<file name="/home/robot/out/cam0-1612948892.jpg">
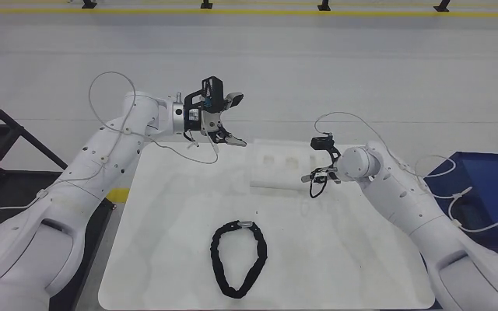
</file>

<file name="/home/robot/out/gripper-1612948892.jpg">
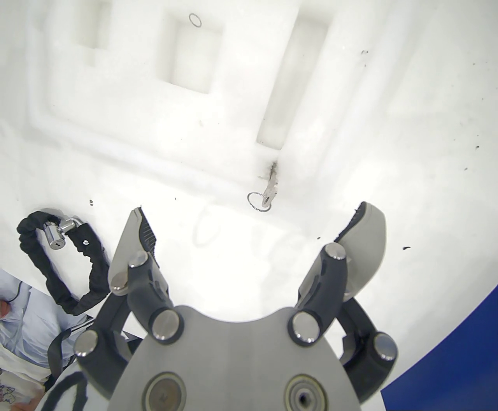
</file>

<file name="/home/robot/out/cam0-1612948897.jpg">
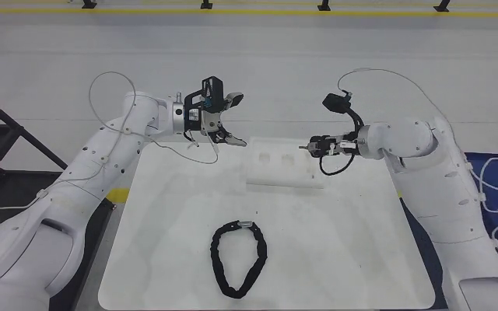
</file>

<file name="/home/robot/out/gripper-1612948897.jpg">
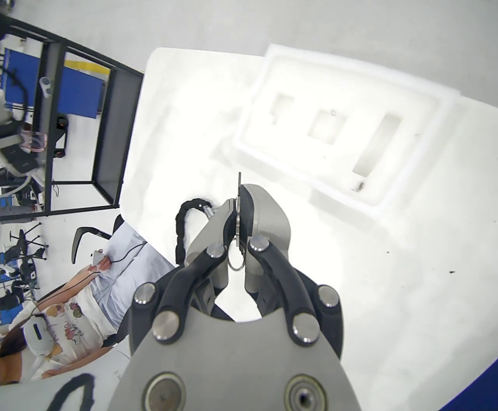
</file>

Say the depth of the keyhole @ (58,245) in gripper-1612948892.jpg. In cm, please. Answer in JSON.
{"result_cm": 24.2}
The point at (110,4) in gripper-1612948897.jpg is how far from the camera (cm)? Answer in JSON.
{"result_cm": 178.7}
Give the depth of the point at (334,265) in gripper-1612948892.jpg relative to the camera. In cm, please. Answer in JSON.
{"result_cm": 7.6}
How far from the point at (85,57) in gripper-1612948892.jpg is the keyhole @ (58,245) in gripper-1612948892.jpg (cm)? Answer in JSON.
{"result_cm": 24.1}
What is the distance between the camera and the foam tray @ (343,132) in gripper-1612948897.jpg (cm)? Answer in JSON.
{"result_cm": 30.7}
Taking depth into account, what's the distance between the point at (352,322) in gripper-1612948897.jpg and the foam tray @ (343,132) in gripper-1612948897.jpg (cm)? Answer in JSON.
{"result_cm": 35.4}
